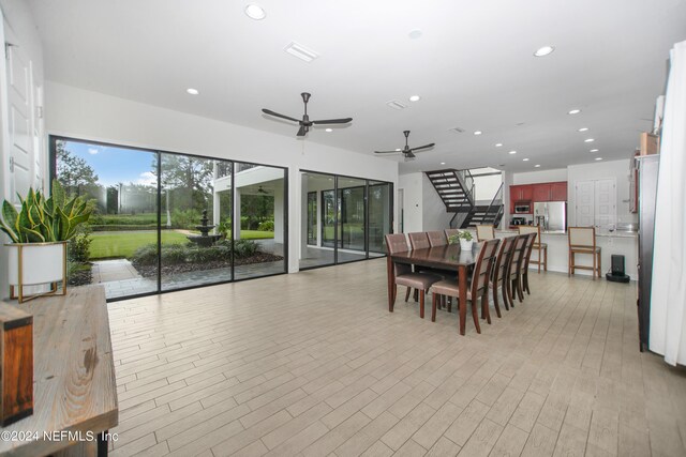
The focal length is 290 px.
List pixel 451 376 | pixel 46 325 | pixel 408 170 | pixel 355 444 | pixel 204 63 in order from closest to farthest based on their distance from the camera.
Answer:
pixel 46 325, pixel 355 444, pixel 451 376, pixel 204 63, pixel 408 170

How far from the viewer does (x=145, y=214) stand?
4.51 m

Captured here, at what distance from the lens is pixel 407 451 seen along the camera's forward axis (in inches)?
61.8

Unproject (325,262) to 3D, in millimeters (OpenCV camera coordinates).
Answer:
(-466, 904, 7547)

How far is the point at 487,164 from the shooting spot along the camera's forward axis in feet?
30.0

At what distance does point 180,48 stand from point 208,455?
11.8 feet

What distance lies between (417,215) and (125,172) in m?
8.31

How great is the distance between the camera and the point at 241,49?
301cm

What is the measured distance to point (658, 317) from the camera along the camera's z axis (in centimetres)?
239

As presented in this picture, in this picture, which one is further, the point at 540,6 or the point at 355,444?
the point at 540,6

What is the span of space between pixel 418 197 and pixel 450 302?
268 inches

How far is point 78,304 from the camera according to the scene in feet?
5.01

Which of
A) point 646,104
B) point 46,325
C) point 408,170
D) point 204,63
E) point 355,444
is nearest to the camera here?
point 46,325

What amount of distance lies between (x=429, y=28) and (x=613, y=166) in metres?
9.46

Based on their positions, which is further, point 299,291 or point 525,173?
point 525,173

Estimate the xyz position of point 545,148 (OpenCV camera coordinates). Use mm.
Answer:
(4978, -1981, 7059)

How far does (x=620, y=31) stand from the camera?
2672 mm

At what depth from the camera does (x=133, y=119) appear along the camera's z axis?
14.2ft

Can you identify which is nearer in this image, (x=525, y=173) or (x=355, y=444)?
(x=355, y=444)

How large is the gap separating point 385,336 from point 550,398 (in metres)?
1.43

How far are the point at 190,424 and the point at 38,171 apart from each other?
292 cm

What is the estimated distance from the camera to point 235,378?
227 centimetres

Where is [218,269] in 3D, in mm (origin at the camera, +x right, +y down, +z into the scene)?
(-2493, 813, 5719)
